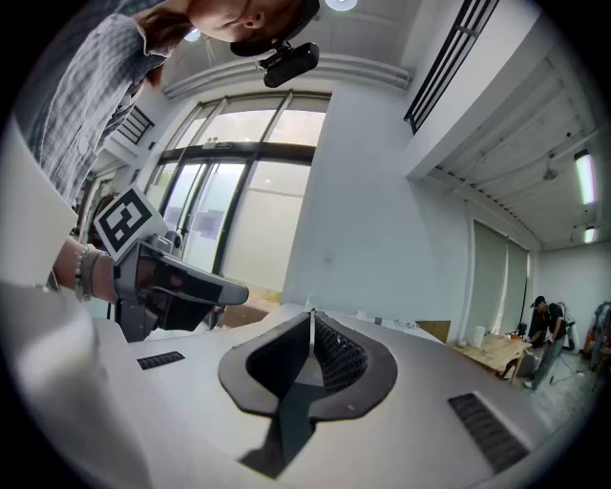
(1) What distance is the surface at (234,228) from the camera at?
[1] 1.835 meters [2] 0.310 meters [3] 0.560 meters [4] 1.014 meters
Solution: 1
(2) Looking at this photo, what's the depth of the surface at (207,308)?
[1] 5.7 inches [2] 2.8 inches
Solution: 1
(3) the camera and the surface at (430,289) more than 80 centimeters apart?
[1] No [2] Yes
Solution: 2
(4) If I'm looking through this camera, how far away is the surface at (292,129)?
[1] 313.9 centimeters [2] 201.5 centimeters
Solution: 2
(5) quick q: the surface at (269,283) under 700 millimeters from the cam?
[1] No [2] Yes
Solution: 1
